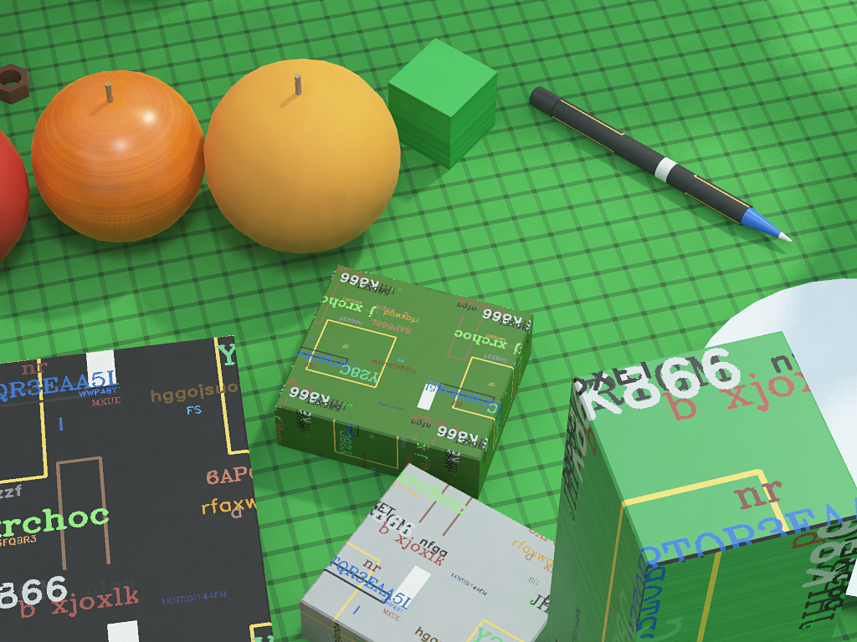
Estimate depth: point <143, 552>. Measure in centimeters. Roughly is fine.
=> 82 centimetres
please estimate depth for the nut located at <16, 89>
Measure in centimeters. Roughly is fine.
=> 99 centimetres
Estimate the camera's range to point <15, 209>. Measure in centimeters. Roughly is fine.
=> 90 centimetres
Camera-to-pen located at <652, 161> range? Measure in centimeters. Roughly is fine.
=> 96 centimetres
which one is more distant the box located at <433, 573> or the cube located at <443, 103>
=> the cube
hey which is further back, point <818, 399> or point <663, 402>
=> point <818, 399>
